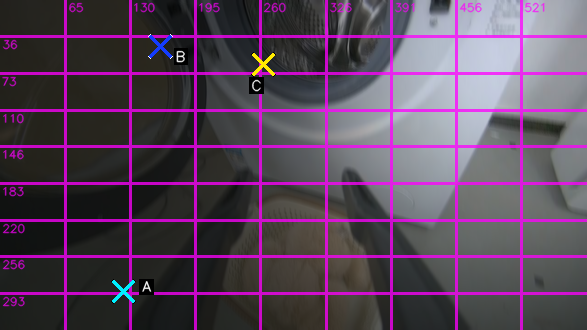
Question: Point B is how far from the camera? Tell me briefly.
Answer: 387mm or so.

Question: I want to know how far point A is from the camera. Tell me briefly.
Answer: About 562mm.

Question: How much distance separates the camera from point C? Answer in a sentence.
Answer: The depth is 484mm.

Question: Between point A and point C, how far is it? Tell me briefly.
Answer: Somewhere around 662mm.

